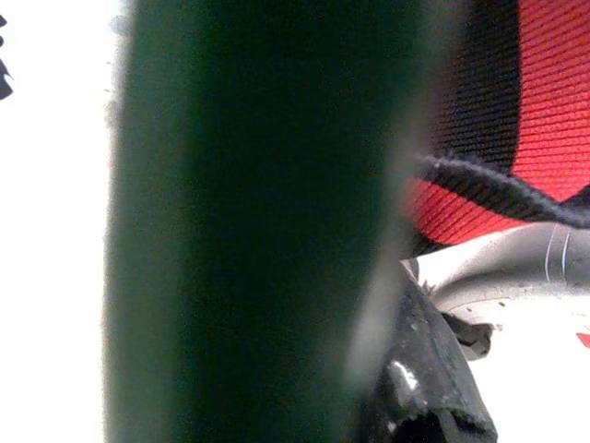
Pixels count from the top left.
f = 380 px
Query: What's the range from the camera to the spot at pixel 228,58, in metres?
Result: That's 0.065 metres.
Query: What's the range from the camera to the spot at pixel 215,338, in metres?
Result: 0.067 metres.
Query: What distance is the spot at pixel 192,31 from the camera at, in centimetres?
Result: Roughly 6.8 centimetres.
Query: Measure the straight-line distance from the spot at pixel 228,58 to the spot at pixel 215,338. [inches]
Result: ~2.0 inches
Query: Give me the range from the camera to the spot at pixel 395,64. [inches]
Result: Around 2.9 inches.
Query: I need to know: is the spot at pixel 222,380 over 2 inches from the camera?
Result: yes
